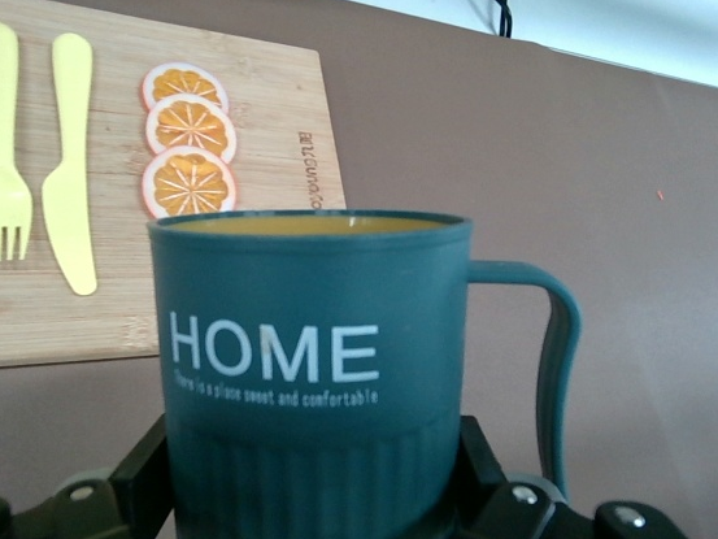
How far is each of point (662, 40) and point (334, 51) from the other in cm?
57.6

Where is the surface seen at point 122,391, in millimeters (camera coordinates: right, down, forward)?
(-130, 67, 273)

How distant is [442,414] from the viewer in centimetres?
11.4

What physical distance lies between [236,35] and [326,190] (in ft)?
0.516

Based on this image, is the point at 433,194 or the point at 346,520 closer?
the point at 346,520

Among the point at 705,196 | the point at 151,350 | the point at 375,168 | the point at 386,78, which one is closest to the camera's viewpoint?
the point at 151,350

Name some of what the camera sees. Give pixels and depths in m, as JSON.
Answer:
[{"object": "cup", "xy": [313, 373], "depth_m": 0.097}]

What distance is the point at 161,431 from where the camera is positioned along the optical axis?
13.8cm

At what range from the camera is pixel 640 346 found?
468 millimetres

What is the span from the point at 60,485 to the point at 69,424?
0.029 m

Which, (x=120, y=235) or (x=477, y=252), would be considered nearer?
(x=120, y=235)

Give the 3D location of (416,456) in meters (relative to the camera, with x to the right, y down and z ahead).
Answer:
(0.012, 0.041, 0.110)

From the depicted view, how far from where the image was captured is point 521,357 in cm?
40.2

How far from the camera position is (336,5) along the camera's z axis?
46.5 centimetres

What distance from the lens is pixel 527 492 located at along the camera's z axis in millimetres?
109

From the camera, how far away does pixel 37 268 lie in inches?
10.37

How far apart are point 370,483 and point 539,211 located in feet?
1.381

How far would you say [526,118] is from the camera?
52.4cm
